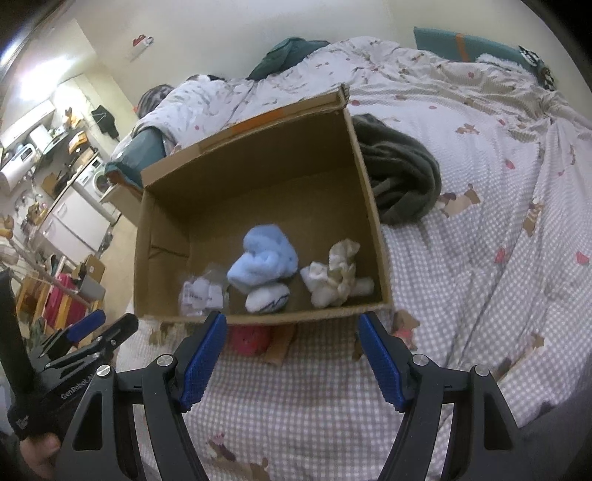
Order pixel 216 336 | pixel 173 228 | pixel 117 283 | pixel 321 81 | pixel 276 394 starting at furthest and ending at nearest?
pixel 117 283, pixel 321 81, pixel 173 228, pixel 276 394, pixel 216 336

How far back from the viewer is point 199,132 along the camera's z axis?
0.68 metres

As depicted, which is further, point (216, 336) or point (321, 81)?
point (321, 81)

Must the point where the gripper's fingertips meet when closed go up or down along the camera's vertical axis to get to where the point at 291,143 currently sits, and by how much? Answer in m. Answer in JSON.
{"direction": "up", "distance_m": 0.160}

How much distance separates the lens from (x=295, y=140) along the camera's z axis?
8.78 inches

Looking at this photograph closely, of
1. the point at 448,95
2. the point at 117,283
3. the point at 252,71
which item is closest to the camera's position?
the point at 448,95

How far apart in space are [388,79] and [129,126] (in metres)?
3.57

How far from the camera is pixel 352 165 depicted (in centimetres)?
26.8

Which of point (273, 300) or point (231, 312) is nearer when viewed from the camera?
point (273, 300)

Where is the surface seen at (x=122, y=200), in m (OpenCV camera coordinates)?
(-0.776, -0.255, 0.789)

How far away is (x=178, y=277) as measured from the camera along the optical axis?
310 mm

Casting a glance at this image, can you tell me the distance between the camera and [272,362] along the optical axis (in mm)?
220

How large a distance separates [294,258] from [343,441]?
19.6 centimetres

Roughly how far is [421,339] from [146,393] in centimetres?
20.8

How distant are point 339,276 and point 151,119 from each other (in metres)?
0.82

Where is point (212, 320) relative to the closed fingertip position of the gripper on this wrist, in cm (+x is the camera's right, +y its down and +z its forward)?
(-4.0, -0.6, -2.8)

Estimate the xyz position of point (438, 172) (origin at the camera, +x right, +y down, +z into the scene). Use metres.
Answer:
(0.181, -0.105, 0.229)

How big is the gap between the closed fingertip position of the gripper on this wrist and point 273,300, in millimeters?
90

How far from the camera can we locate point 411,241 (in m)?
0.25

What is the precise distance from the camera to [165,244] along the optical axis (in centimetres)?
29.4

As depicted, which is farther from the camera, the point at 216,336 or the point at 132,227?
the point at 132,227

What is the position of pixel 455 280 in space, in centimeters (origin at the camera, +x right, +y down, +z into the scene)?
(18.0, 2.6, 20.7)

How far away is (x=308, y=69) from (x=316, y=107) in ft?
3.01

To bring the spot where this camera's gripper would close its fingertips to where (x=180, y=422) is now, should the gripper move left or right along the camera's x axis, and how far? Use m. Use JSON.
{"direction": "left", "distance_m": 0.036}

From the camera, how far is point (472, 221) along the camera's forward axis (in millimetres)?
220

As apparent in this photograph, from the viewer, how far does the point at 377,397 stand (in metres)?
0.16

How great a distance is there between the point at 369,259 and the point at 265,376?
16.9 centimetres
